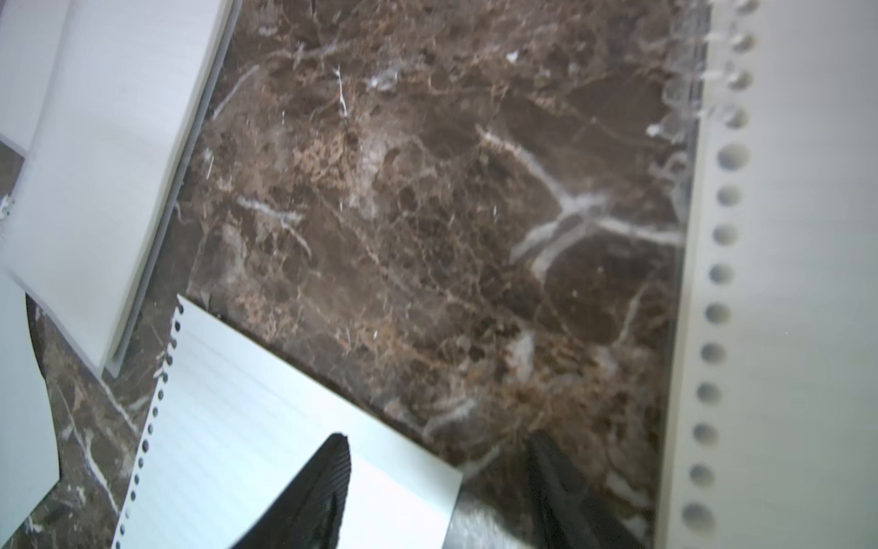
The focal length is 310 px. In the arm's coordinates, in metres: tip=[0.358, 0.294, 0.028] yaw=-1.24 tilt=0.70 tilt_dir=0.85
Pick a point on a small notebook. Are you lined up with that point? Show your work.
Small notebook: at (242, 418)
Where the gripper would land, going straight down: (454, 431)
Error right in the image ≈ -0.106 m
Error up in the image ≈ -0.008 m, after correcting for the viewing angle (in raw pixels, the point is above the landing spot)
Image right, in the arm's axes = (cos(yaw), sin(yaw)) = (cos(-1.24), sin(-1.24)) = (0.325, -0.946)
Image up, in the arm's axes = (-sin(yaw), cos(yaw)) = (0.946, 0.325)
Move = error right * image right + error up * image up = -0.106 * (0.325, -0.946) + (-0.008) * (0.946, 0.325) = (-0.042, 0.098) m
New position = tip + move = (0.358, 0.294) + (-0.042, 0.098) = (0.316, 0.392) m
Distance to move = sqrt((-0.042)^2 + 0.098^2) = 0.107 m
Lined up (within 0.02 m)? 0.107 >= 0.02, so no
